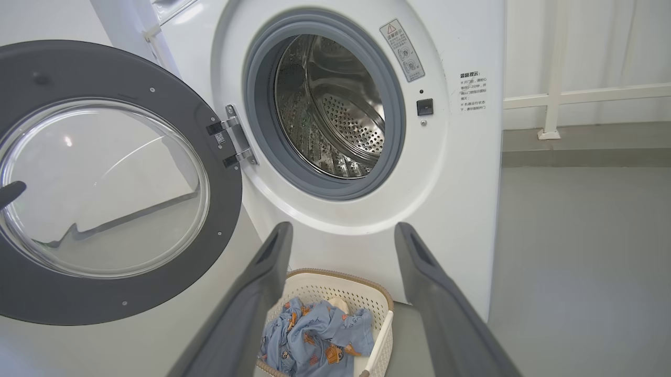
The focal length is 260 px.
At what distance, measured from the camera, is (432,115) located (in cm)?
33.9

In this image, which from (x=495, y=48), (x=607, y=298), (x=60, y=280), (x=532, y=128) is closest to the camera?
(x=495, y=48)

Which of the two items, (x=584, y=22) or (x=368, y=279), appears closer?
(x=368, y=279)

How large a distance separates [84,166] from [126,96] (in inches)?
4.68

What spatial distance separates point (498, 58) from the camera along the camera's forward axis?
10.26 inches

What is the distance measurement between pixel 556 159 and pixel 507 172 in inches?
5.79

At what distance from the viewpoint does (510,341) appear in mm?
455

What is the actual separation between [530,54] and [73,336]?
1654 mm

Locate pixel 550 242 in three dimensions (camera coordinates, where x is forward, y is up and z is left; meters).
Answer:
(0.614, -0.137, -0.536)

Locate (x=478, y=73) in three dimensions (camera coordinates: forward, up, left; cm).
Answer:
(27.6, 12.3, -15.9)

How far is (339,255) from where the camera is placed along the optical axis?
575 mm

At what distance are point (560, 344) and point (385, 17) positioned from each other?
0.598m

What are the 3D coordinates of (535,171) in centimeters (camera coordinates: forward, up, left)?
(88.1, 5.3, -71.3)

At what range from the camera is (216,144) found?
0.488 m

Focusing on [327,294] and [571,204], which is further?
[571,204]

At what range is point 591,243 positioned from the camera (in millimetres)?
579

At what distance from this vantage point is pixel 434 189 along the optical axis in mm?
374

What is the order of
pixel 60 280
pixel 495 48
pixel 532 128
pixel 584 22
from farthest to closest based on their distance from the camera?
pixel 532 128, pixel 584 22, pixel 60 280, pixel 495 48

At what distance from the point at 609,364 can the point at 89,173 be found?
2.821ft

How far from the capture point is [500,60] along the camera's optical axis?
26.2 centimetres

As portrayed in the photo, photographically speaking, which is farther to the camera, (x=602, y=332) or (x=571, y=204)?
(x=571, y=204)

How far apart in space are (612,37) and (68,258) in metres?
1.341

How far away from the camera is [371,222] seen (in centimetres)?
49.4
